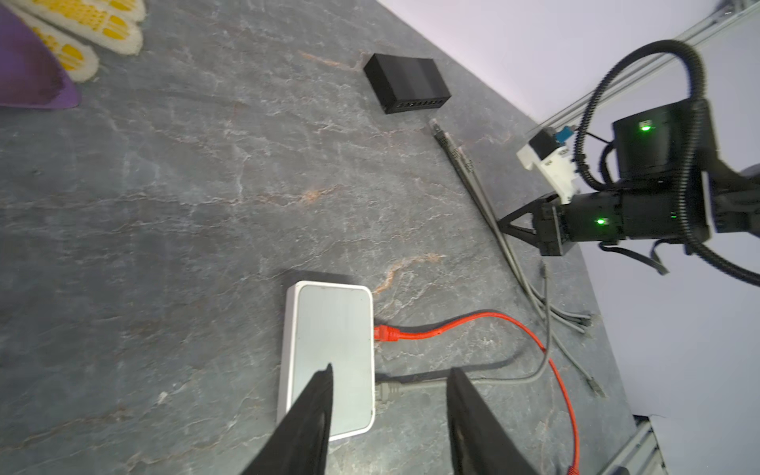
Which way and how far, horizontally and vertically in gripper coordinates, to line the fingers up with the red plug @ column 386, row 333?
right 0.4 centimeters; down 10.3 centimeters
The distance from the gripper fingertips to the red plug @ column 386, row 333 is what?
about 16.0 centimeters
